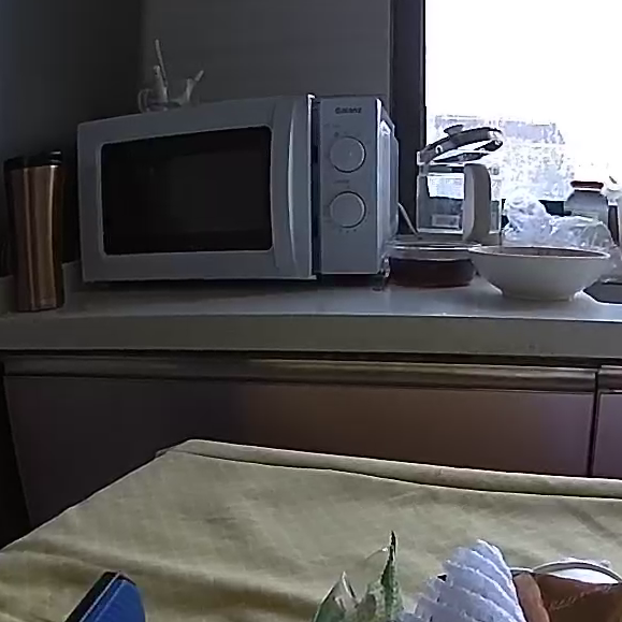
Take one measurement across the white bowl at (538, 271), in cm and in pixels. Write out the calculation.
Real size: about 15.4 cm
Opposite edges: (477, 273), (600, 276)
Apparent size = sqrt((600 - 477)^2 + (276 - 273)^2) = 123 px
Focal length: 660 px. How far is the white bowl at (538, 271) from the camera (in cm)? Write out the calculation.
Depth = focal length * real size / apparent size = 660 * 15.4 / 123 = 82.6 cm
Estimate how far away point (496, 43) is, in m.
1.203
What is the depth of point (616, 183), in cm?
115.0
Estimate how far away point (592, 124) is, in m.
1.231
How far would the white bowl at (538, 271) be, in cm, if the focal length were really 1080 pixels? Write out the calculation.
Depth = focal length * real size / apparent size = 1080 * 15.4 / 123 = 135.2 cm
